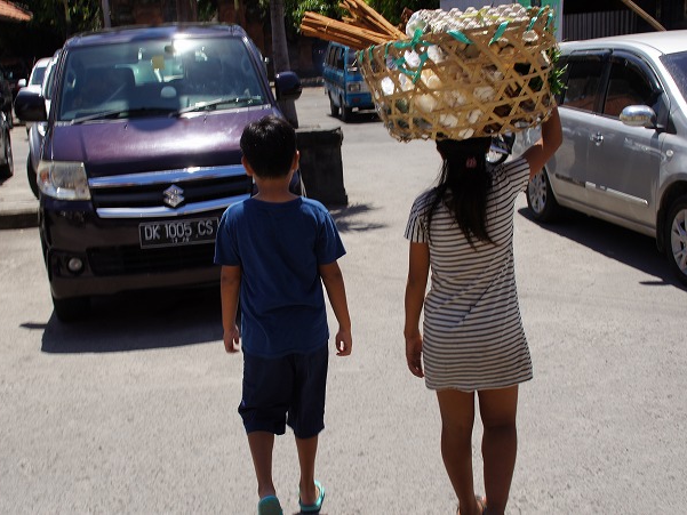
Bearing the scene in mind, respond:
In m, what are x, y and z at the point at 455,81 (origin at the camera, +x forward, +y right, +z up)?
(3.07, 0.35, 0.55)

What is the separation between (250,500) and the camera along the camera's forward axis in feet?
13.6

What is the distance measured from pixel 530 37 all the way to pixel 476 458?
212 centimetres

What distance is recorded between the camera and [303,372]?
385 centimetres

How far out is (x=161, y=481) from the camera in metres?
4.35

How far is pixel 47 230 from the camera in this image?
6.53 m

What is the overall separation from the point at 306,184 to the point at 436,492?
24.4ft

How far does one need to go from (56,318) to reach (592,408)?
4.08 meters

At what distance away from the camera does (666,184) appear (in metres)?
7.37

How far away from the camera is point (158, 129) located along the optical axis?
22.5 feet

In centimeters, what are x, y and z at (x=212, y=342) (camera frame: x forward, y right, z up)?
(641, -86, -55)

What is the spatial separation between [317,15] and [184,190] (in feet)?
10.2

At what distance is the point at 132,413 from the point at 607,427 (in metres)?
2.45

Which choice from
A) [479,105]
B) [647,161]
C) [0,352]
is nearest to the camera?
[479,105]

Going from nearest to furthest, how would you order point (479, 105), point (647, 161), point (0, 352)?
point (479, 105), point (0, 352), point (647, 161)

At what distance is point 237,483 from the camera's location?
4305 millimetres

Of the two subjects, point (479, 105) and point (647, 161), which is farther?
point (647, 161)

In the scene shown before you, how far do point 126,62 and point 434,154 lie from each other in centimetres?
795

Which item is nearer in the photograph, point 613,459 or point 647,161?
point 613,459

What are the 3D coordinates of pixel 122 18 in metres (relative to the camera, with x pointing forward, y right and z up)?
(23.89, -5.40, 5.85)

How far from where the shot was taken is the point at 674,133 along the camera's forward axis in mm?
7346

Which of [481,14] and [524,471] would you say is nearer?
[481,14]

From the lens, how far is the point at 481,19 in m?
3.08
